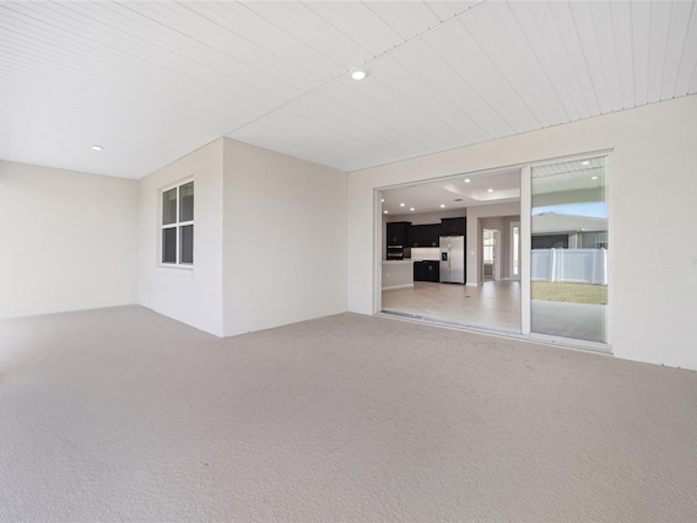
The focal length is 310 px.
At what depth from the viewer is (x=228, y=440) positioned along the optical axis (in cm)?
189

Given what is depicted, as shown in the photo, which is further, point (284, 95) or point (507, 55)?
point (284, 95)

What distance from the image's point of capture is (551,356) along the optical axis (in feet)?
11.2

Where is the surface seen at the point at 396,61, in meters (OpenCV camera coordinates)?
(0.39, -1.62, 2.56)

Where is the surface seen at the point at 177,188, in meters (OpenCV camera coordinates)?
(-2.99, -1.27, 5.42)

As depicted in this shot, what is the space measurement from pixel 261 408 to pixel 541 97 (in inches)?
150

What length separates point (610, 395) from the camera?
2.50 meters

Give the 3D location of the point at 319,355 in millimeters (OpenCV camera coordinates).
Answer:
(-322, 1038, 3456)

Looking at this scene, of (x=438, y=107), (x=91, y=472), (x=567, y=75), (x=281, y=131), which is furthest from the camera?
(x=281, y=131)

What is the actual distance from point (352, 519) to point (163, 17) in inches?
120

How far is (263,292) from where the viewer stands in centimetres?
460

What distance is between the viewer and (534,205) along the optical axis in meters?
4.12

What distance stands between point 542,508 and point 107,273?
25.2 feet

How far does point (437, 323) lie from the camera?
16.2 ft

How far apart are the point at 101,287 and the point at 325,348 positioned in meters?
5.41

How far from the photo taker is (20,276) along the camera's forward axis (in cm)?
536

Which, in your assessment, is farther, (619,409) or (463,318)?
(463,318)

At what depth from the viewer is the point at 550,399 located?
2.44 meters

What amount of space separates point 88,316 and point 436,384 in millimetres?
6100

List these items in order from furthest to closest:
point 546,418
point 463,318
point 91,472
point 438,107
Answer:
point 463,318 → point 438,107 → point 546,418 → point 91,472

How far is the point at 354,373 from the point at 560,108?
3495 mm

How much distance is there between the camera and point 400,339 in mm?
4117
